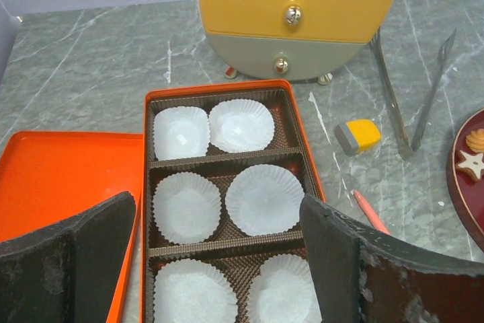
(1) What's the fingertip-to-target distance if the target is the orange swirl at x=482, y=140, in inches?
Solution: About 17.4 in.
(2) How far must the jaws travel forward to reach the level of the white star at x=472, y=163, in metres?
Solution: The white star at x=472, y=163: 0.167 m.
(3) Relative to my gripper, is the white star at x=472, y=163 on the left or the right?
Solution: Right, judging by the image.
